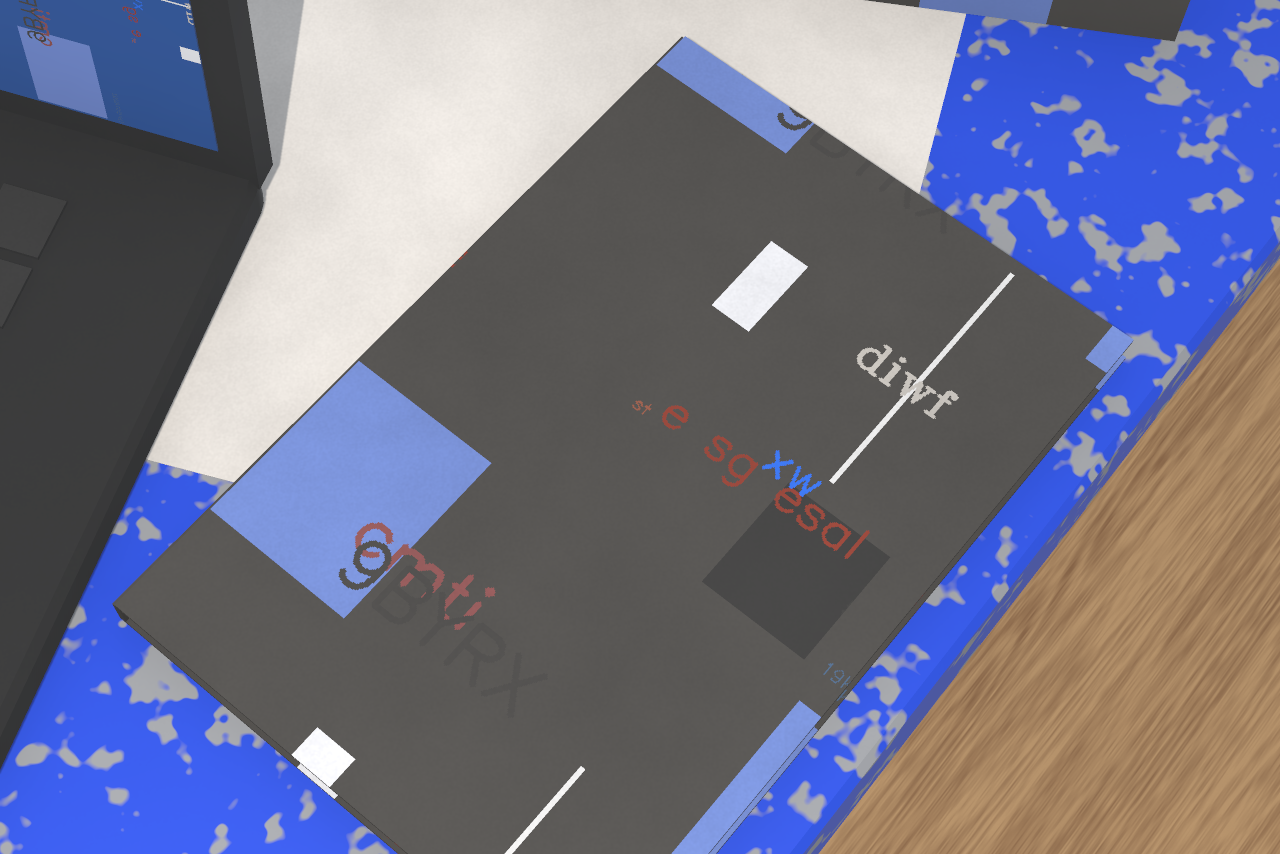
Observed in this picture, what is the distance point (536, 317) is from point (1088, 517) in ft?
2.669

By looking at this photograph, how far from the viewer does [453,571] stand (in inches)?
18.54

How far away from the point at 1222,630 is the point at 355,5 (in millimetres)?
818

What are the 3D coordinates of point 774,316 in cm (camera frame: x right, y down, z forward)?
(3.1, -2.5, 49.9)

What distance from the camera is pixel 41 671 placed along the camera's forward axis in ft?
1.527

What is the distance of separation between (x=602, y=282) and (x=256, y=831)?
14.6 centimetres

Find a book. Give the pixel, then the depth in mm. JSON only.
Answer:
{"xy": [628, 487], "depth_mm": 480}

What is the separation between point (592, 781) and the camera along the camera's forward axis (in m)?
0.450

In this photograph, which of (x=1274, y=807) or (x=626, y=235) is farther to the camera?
(x=1274, y=807)

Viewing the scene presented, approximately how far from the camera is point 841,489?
480mm

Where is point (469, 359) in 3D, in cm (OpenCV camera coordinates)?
(-3.9, -1.5, 49.4)

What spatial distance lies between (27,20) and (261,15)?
0.075 m

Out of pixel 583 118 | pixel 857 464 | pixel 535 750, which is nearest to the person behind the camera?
pixel 535 750

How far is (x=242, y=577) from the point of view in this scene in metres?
0.470

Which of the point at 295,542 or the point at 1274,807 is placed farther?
the point at 1274,807

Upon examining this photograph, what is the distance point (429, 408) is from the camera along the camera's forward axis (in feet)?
1.601

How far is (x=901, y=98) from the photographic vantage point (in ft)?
1.763

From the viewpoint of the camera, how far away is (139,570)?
1.578 ft
